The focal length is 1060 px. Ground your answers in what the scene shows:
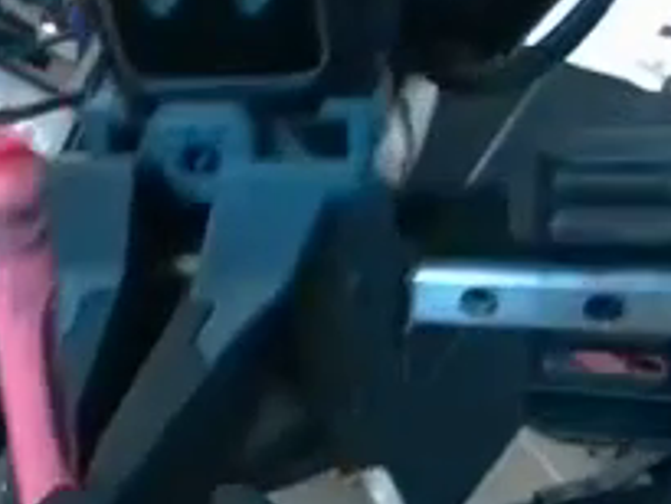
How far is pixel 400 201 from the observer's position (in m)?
0.202

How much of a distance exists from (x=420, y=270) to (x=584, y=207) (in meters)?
0.030

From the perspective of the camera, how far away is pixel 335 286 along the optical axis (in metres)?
0.185

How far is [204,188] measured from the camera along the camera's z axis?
0.206 metres

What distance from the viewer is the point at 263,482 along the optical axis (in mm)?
184

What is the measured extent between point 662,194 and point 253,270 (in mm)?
71

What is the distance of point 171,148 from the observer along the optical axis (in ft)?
0.682

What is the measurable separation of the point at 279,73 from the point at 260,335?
0.206 feet

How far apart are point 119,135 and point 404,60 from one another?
0.242ft

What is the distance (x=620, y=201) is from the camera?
0.203 metres

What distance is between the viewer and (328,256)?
18.4cm

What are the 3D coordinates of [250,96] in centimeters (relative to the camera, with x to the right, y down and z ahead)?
(-1.8, -3.1, 21.7)

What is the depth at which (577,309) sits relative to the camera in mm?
198

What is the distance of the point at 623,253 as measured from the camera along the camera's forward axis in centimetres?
20.2

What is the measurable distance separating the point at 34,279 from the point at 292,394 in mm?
72

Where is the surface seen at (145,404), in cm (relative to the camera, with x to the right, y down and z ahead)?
(-2.8, 2.3, 15.7)

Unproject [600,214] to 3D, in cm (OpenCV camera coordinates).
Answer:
(4.4, -0.6, 20.3)

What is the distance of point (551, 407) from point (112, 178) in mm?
93
